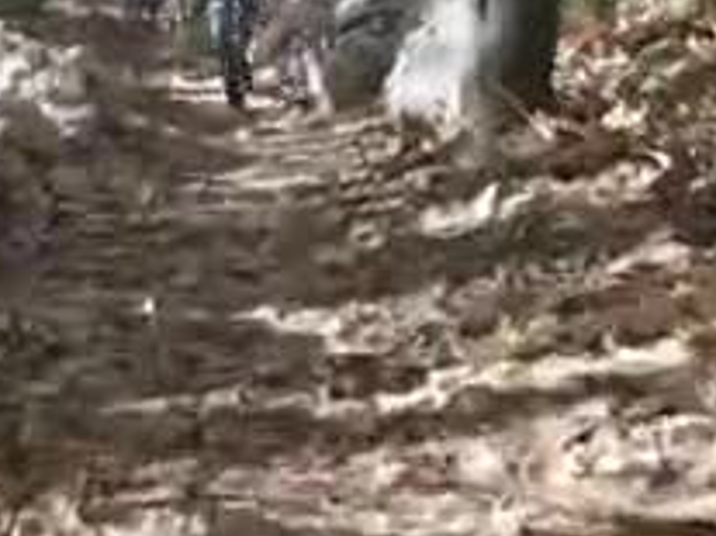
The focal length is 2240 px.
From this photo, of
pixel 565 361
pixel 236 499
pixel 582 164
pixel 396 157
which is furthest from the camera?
pixel 396 157

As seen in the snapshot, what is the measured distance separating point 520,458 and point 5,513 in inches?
41.2

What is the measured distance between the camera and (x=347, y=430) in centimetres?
501

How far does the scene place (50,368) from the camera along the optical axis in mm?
5762

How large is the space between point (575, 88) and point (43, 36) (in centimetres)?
829

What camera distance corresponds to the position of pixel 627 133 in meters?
7.93

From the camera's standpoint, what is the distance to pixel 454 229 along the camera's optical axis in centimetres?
724

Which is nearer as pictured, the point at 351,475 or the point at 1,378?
the point at 351,475

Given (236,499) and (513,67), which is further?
(513,67)

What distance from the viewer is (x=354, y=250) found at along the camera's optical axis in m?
7.29

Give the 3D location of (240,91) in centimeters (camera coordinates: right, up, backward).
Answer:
(-63, 94, -1194)

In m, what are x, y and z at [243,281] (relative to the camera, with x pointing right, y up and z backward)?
(-0.36, -0.04, -6.99)

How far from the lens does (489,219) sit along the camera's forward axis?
7.20 meters

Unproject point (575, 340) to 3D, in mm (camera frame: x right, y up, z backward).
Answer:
(533, -177, -5501)

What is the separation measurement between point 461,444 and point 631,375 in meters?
0.52

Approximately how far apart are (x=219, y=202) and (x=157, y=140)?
85.8 inches

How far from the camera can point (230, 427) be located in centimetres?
508

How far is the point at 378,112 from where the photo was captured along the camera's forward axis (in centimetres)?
1125

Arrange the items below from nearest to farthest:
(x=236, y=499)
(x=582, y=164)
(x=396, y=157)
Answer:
(x=236, y=499) → (x=582, y=164) → (x=396, y=157)

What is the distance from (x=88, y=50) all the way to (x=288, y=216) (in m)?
7.16

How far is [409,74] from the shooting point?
10.8 m

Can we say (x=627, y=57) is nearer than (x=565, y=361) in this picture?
No

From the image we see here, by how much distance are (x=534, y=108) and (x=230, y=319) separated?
2.61 meters
